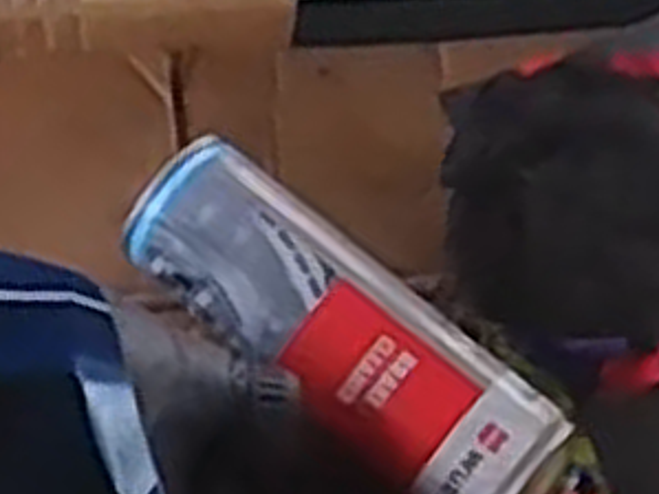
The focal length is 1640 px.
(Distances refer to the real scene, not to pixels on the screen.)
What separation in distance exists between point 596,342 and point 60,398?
238mm

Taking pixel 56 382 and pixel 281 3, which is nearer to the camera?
pixel 56 382

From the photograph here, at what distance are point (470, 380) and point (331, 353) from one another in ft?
0.185

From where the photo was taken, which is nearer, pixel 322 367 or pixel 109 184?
pixel 322 367

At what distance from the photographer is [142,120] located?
0.773 metres

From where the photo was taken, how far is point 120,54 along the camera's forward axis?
77.4cm

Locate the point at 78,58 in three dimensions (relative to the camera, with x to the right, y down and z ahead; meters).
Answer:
(-0.119, -0.089, 0.771)

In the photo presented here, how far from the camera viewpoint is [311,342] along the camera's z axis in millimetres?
664

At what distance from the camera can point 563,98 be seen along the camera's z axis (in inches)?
30.38

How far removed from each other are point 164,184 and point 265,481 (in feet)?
0.431

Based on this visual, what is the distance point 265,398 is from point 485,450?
0.301 ft

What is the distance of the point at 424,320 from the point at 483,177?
0.377ft

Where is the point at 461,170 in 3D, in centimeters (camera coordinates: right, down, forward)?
(6.1, -3.5, 76.7)

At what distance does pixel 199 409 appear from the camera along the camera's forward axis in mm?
608

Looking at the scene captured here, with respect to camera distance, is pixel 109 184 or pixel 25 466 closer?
pixel 25 466

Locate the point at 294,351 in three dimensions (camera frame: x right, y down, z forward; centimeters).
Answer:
(-1.4, 4.3, 66.4)

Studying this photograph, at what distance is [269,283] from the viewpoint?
0.672 meters

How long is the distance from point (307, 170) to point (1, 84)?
0.150m

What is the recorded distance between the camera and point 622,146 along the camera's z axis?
2.486 ft

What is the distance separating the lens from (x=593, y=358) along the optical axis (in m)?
0.733

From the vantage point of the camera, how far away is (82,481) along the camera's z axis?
0.680 metres
